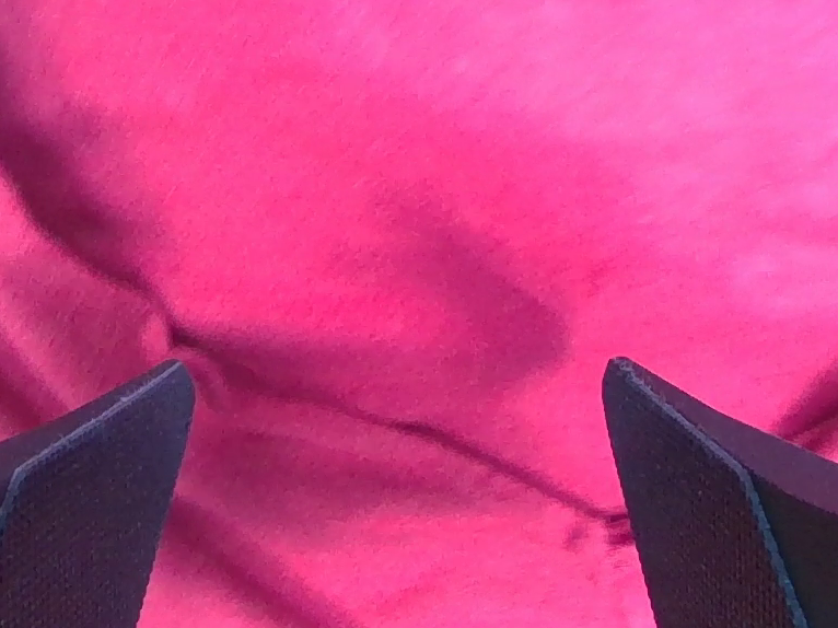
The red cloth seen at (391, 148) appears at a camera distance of 6.3 inches.
